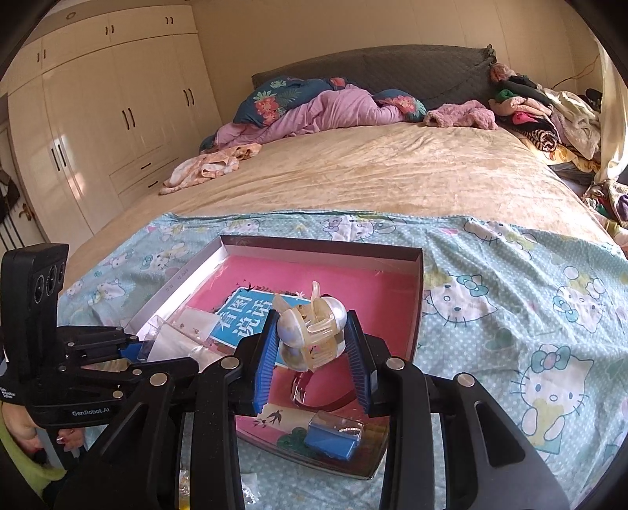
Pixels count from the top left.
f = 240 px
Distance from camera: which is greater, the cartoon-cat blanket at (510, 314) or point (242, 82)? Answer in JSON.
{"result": "point (242, 82)"}
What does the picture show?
A black gripper holds a cream-colored, claw-like item above an open box on a bed, with clothes piled up and a wardrobe behind.
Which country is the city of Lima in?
Lima is in Peru.
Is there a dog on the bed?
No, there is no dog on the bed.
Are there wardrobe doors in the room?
Yes, there are wardrobe doors along the left side of the room.
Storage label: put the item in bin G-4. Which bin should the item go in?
The item should go in bin G-4.
